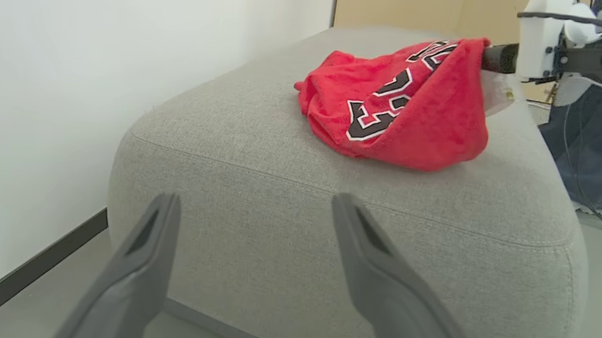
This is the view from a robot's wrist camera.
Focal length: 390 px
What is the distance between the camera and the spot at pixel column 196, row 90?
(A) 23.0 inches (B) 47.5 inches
A
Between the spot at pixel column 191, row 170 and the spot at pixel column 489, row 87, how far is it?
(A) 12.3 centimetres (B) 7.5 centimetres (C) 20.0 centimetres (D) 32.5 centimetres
D
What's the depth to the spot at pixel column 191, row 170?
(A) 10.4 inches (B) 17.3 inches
B
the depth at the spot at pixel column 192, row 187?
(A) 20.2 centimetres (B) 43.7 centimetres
B
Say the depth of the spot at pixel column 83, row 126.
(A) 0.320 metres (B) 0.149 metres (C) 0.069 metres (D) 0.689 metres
D
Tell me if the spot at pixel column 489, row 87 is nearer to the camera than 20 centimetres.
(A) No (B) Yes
A
